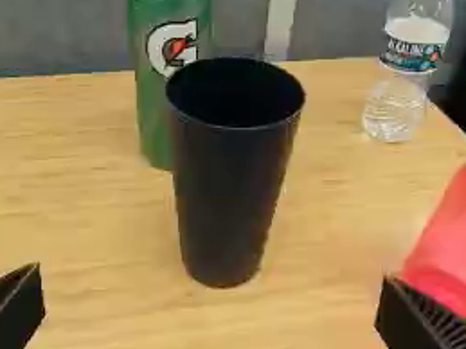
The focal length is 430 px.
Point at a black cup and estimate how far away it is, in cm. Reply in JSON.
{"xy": [234, 105], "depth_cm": 32.5}
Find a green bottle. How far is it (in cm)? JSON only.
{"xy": [170, 9], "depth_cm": 35.4}
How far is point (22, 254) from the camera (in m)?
0.382
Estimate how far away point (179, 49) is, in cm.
37.7
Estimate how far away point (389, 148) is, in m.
0.512
